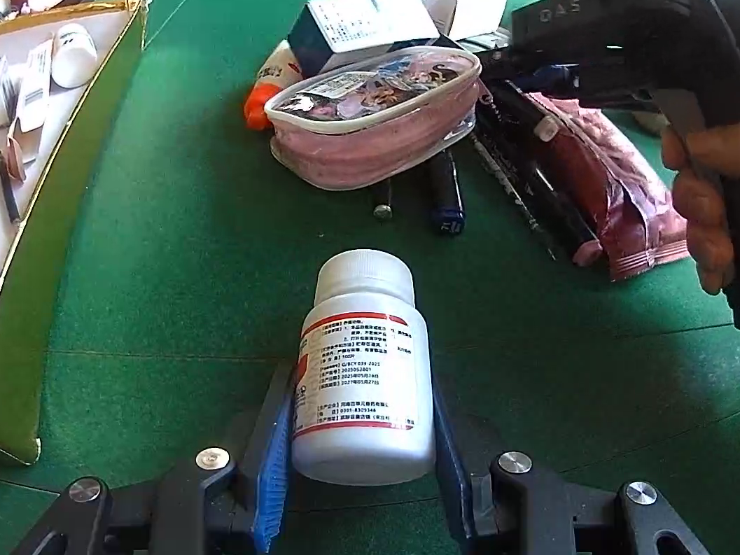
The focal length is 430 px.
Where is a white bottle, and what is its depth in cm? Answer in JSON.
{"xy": [364, 386], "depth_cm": 9.1}
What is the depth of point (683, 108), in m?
0.122
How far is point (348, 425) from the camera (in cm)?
8.6
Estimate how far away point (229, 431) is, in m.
0.087
